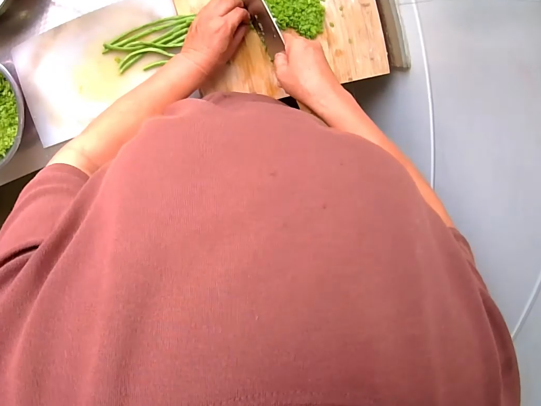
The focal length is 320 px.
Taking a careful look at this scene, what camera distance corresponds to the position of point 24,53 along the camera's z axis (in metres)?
0.377

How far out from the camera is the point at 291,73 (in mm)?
367

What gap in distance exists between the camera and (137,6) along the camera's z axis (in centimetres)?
40.7

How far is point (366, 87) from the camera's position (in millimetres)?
665

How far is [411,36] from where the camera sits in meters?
0.477

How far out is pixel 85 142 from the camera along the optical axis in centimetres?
28.1

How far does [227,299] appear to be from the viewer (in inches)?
5.89

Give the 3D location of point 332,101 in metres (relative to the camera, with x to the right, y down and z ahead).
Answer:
(0.077, -0.116, 0.361)

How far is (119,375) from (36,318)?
5.4 cm

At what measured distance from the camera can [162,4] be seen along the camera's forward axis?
41.7cm

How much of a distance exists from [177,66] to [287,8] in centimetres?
20.8

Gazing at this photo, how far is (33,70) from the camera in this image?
392 mm

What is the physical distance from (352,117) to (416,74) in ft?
0.871

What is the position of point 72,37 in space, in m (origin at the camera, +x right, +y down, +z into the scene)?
(-0.301, -0.268, 0.392)

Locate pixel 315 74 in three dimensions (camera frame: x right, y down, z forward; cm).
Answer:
(5.8, -15.0, 36.0)
